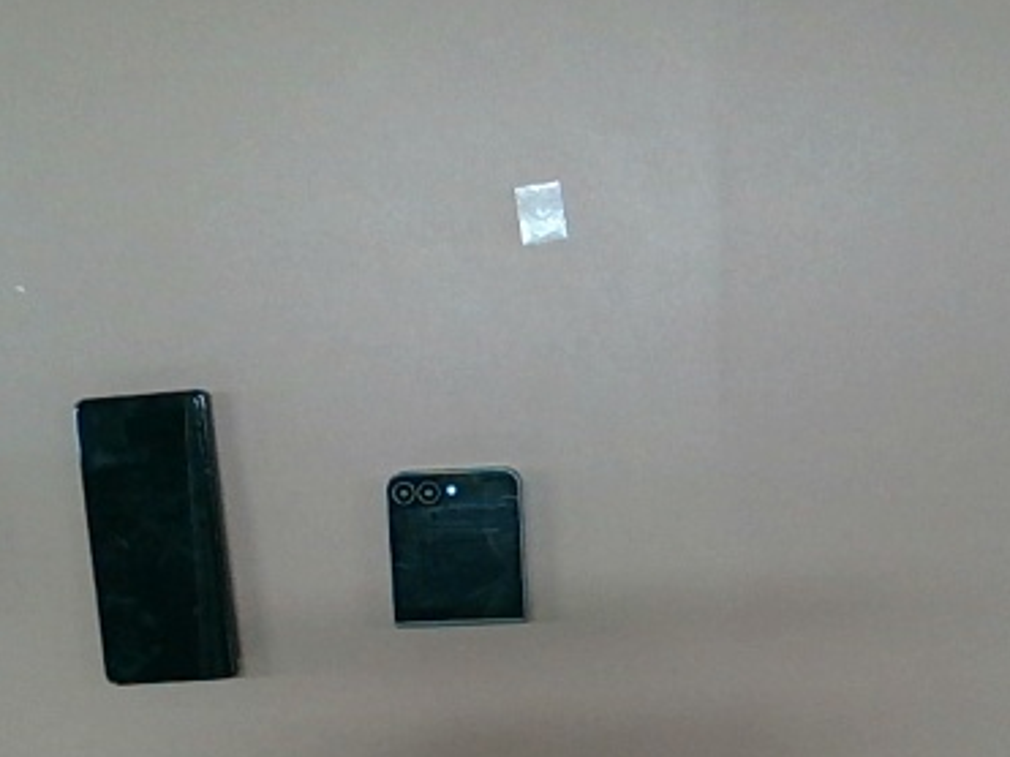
Counting the small black flip phone @ (458, 545) and the long black slab phone @ (156, 537), how many lie further right in the image than the long black slab phone @ (156, 537): none or one? Answer: One.
To make the small black flip phone @ (458, 545) bump the long black slab phone @ (156, 537) by a sideways shove, should the shove go leftward or rightward, as the camera sees it? Answer: Leftward.
